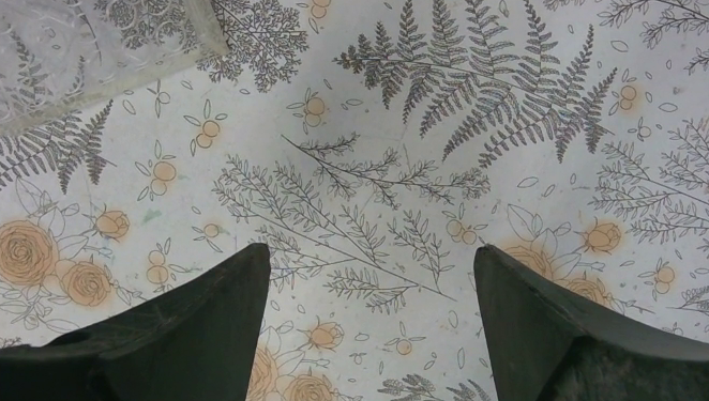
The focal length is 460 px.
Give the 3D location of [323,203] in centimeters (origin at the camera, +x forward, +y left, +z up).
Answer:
(26.8, 1.7, -0.2)

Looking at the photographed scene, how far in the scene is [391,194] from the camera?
0.266m

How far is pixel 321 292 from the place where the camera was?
0.898ft

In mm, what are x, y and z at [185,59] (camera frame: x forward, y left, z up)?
(263, 95, 80)

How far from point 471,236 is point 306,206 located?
0.097 meters

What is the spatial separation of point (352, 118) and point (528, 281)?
176mm

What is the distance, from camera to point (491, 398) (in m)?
0.276

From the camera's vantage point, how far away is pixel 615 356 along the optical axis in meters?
0.062

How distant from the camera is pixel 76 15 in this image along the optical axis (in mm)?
263

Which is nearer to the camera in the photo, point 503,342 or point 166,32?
point 503,342

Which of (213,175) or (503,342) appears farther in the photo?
(213,175)

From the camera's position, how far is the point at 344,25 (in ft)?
0.847

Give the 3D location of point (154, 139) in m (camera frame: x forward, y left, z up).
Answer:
(0.269, 0.114, 0.035)

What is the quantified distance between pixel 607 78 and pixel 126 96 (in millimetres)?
273

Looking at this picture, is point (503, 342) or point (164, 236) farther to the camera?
point (164, 236)

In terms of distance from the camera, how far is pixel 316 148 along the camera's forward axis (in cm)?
26.6

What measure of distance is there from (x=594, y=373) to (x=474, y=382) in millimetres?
227

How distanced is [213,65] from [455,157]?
0.146m

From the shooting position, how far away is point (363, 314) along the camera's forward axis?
10.79 inches

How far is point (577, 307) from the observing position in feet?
0.297

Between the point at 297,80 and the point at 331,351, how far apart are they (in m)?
0.159
